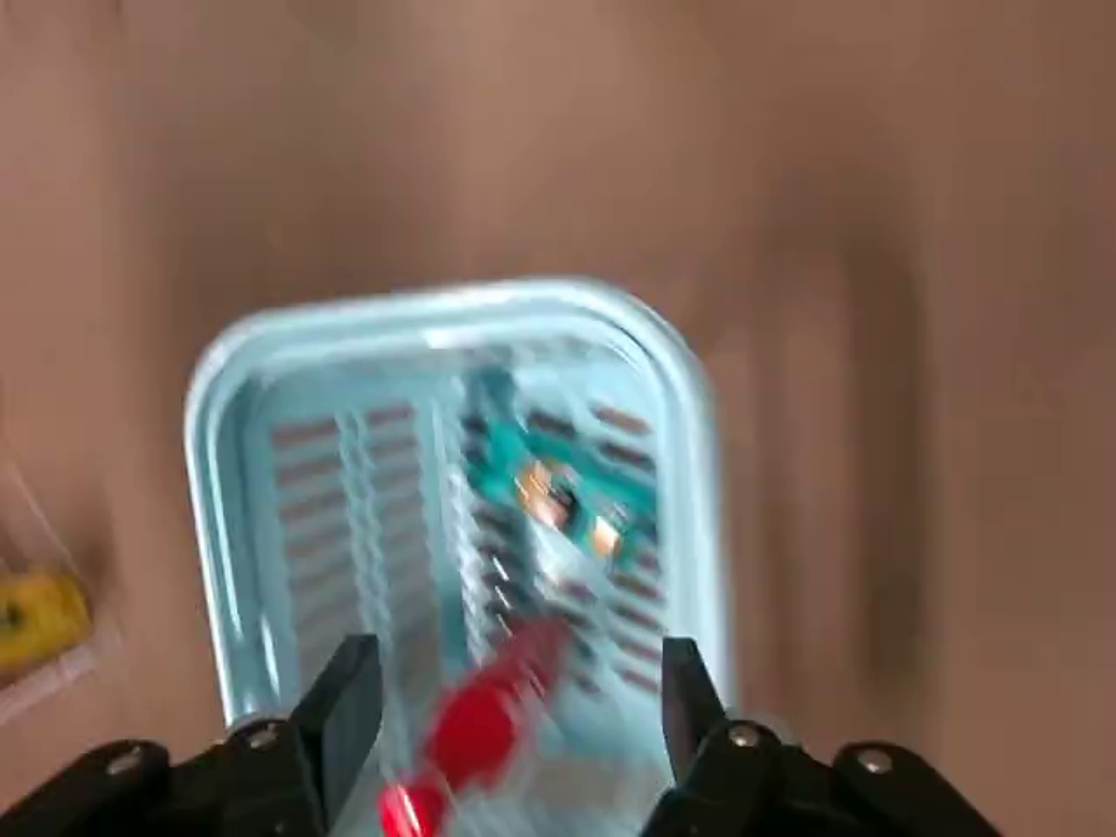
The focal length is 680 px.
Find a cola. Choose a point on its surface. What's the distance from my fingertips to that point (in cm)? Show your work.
Where the fingertips would meet: pixel (523, 658), depth: about 15.6 cm
Cola: pixel (471, 724), depth: about 34.1 cm
Ahead = object depth - fingertip depth = 34.1 - 15.6 = 18.5 cm
Right of the fingertips: about -3.6 cm
Down from the fingertips: about 9.9 cm
Straight-line distance = sqrt(ahead^2 + right^2 + down^2) = sqrt(18.5^2 + (-3.6)^2 + 9.9^2) = 21.3 cm
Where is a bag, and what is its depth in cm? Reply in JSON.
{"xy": [550, 489], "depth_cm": 44.7}
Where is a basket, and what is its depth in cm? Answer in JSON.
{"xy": [454, 332], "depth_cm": 26.4}
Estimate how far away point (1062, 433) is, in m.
0.359
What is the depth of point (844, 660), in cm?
40.7
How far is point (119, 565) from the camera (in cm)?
57.6
